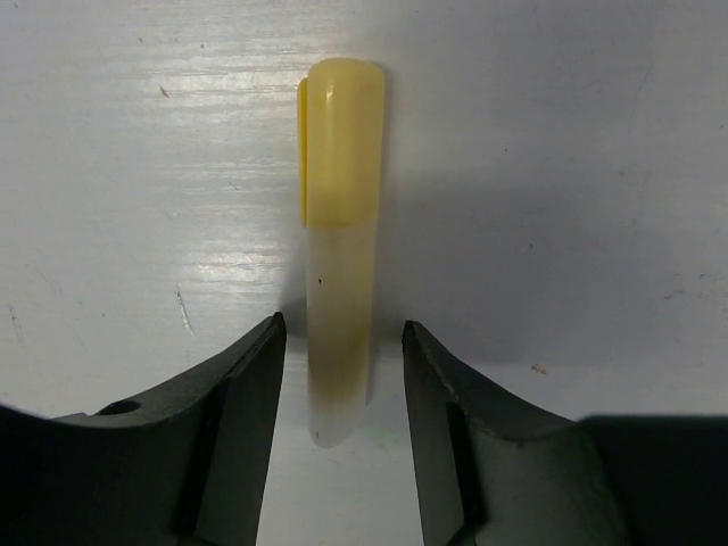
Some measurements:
grip width for the yellow cap (cm) = 2.2
the yellow cap max extent (cm) = 4.1
the yellow cap distance from viewpoint (cm) = 10.5
